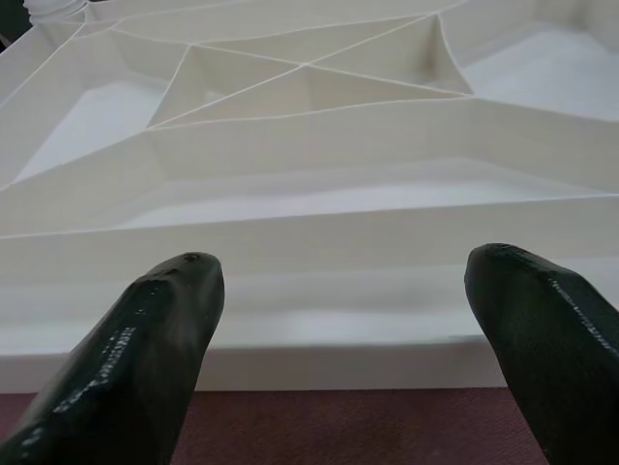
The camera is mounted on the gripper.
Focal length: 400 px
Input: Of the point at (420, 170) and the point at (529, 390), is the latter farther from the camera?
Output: no
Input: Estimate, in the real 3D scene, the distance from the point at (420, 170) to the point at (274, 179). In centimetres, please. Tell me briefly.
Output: About 6.6 centimetres, straight-line.
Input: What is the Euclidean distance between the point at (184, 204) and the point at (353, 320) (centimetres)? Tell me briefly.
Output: It comes to 9.2 centimetres.
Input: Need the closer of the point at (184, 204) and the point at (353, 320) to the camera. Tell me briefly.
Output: The point at (353, 320), by the look of it.
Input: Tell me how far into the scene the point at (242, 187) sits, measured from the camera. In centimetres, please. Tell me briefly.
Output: The depth is 18.2 centimetres.
